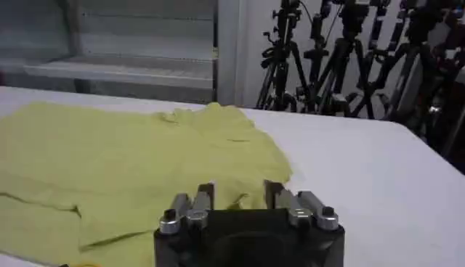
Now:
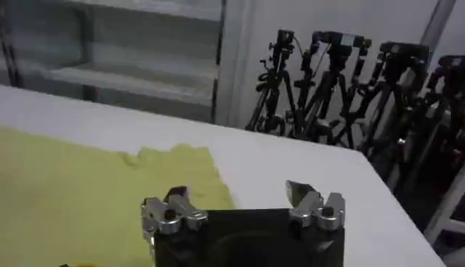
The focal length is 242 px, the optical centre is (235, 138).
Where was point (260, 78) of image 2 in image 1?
[264, 55]
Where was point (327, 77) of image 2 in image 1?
[340, 45]
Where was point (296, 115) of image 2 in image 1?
[307, 91]
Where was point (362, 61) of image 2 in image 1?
[380, 22]
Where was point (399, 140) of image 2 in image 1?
[431, 108]
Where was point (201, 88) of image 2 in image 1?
[200, 71]
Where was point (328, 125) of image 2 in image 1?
[344, 99]
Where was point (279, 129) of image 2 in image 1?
[289, 108]
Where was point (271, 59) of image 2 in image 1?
[275, 29]
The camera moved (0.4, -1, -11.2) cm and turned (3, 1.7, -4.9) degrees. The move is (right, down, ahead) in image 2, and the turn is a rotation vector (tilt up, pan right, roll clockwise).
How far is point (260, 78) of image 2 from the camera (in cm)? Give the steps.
Match in image 1: (264, 55)
Lens distortion: small
Corrected for the turn = (264, 55) rotated by (-3, -1.7, 4.9) degrees = (263, 72)
Parallax in y = 72 - 78 = -6 px, too small to triangulate
Depth ≈ 132.6 cm
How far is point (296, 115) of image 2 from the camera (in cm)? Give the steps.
Match in image 1: (307, 91)
Lens distortion: small
Corrected for the turn = (307, 91) rotated by (-3, -1.7, 4.9) degrees = (302, 110)
Parallax in x = 302 - 296 = 6 px, too small to triangulate
Depth ≈ 119.0 cm
